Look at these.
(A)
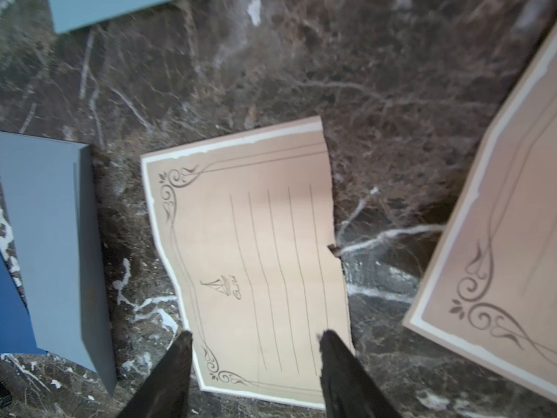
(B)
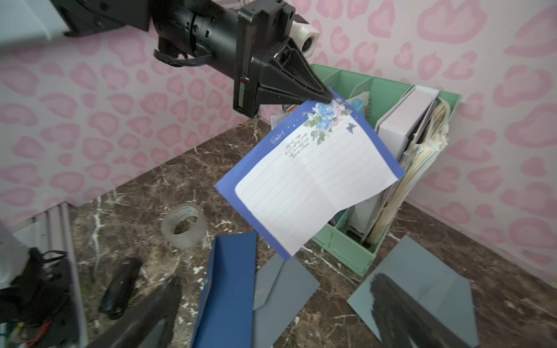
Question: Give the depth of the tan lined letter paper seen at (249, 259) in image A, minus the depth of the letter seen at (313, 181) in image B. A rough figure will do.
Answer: -6 centimetres

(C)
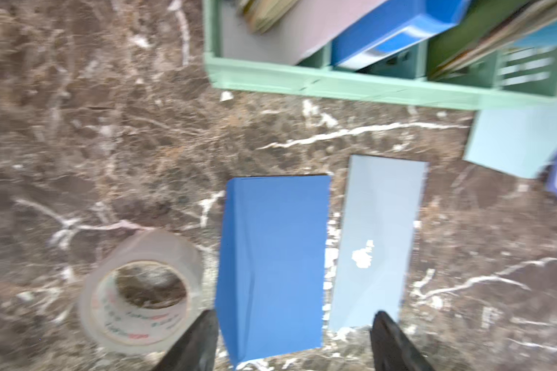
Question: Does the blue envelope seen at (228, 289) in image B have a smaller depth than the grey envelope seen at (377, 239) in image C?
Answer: no

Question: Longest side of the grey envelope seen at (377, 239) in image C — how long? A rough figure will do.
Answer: 22 centimetres

